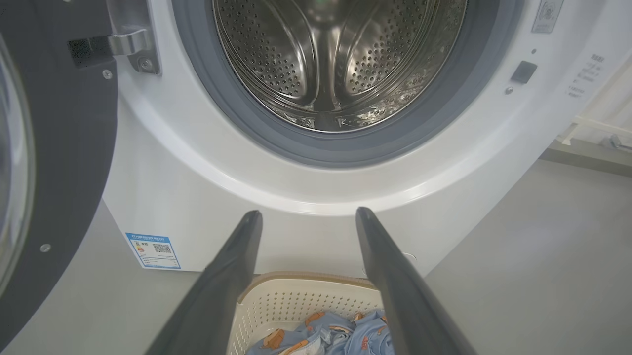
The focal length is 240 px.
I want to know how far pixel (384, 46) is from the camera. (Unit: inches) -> roughly 19.4 in
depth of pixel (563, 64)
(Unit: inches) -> roughly 9.7 in
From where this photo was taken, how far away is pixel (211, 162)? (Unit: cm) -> roughly 31.3 cm
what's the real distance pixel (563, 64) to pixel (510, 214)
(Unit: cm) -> roughly 76.9 cm
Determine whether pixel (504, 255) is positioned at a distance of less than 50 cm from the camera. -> nope
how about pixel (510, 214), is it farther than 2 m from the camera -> nope
